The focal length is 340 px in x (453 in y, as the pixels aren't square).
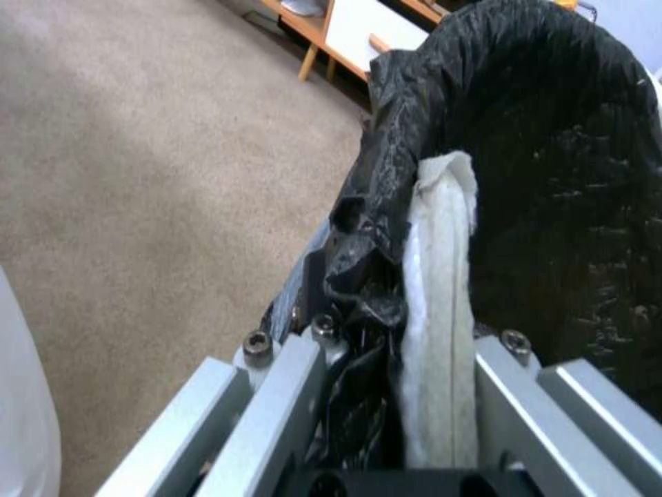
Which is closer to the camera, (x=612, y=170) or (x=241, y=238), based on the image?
(x=612, y=170)

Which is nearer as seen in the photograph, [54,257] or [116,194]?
[54,257]

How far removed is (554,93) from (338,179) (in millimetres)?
871

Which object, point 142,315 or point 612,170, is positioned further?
point 142,315

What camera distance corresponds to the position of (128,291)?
1.821 feet

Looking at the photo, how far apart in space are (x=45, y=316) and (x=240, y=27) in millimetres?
1302

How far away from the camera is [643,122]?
5.88 inches

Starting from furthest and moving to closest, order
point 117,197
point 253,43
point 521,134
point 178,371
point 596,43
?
point 253,43 > point 117,197 > point 178,371 > point 521,134 > point 596,43

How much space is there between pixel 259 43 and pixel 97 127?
885mm

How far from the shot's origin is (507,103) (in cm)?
15.4

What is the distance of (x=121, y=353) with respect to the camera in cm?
49.3

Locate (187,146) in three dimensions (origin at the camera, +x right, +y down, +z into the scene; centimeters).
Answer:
(-36.2, -18.8, 85.2)

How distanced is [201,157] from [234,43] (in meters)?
0.69

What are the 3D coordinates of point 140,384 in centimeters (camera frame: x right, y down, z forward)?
(-27.1, 14.7, 47.6)

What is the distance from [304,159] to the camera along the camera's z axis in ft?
3.33

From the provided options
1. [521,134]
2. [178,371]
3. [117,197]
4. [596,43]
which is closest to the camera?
[596,43]

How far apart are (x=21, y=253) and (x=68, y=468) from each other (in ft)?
0.95

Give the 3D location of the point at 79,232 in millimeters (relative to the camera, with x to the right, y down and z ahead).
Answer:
(-441, -17, 587)

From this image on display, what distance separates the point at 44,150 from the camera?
2.196ft

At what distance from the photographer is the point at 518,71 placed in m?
0.15

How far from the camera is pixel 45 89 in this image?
780mm

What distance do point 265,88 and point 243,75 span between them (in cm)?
8.5

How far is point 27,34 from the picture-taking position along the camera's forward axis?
88.4 cm
